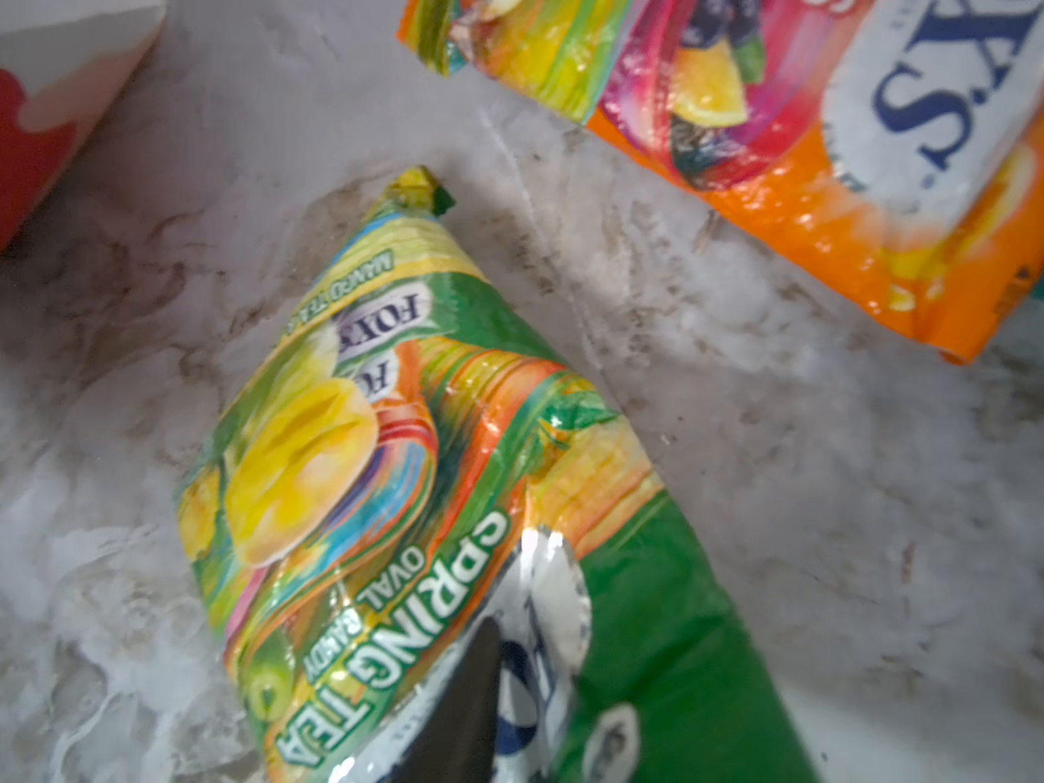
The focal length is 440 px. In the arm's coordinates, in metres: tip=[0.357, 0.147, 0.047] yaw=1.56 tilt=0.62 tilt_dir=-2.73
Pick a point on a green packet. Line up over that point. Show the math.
Green packet: pixel (423, 485)
Spot straight below the gripper: (563, 638)
Error right in the picture ≈ -0.024 m
Error up in the picture ≈ 0.031 m
Picture right, in the arm's axes = (cos(yaw), sin(yaw)) = (cos(1.56), sin(1.56)) = (0.011, 1.000)
Picture up, in the arm's axes = (-sin(yaw), cos(yaw)) = (-1.000, 0.011)
Move = error right × picture right + error up × picture up = -0.024 × (0.011, 1.000) + 0.031 × (-1.000, 0.011) = (-0.031, -0.024) m
Target = tip + move = (0.357, 0.147) + (-0.031, -0.024) = (0.326, 0.123) m
Distance to move = √((-0.031)² + (-0.024)²) = 0.039 m
Lined up already (within 0.02 m)? 0.039 ≥ 0.02, so no
